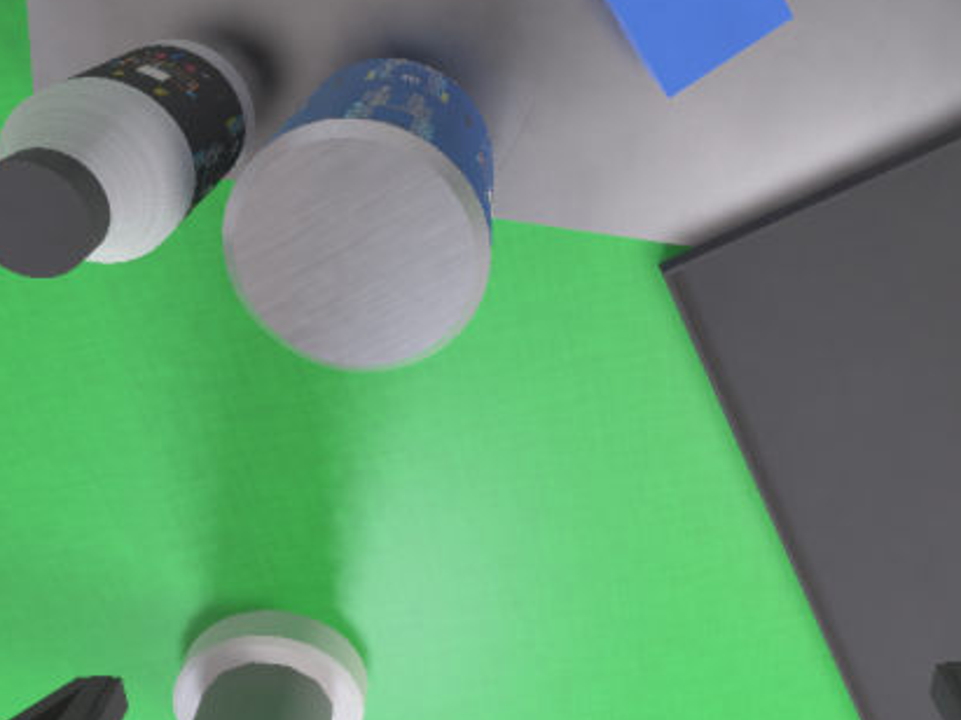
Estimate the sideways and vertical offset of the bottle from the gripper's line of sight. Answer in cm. 10.8 left and 3.2 up
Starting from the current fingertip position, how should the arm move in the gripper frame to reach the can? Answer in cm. 4.3 left, 1.6 up and 15.7 forward
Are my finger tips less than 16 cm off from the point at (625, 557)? Nope.
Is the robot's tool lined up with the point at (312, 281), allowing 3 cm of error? Nope.
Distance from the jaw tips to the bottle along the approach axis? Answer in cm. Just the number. 15.7
